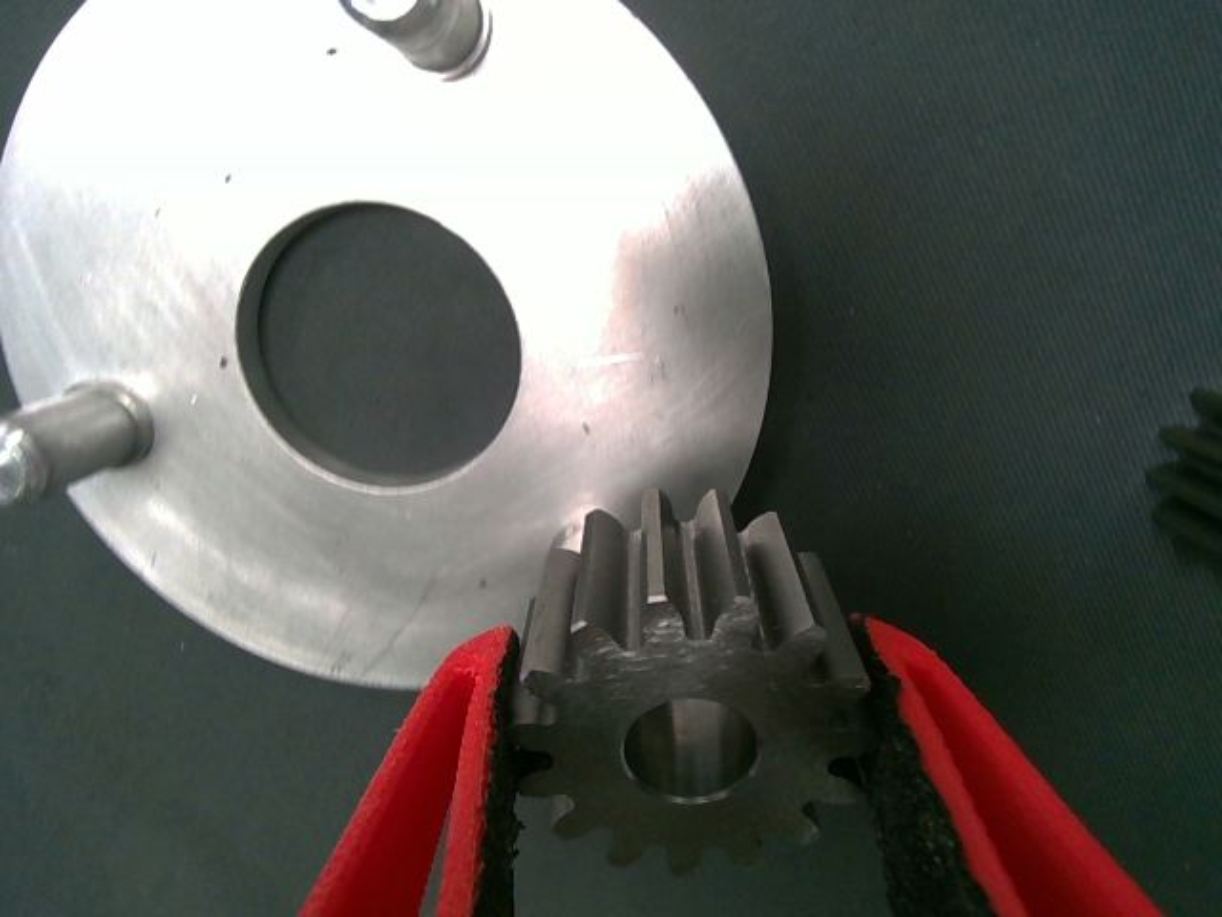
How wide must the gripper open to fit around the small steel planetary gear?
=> 37 mm.
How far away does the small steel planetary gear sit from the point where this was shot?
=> 78 mm.
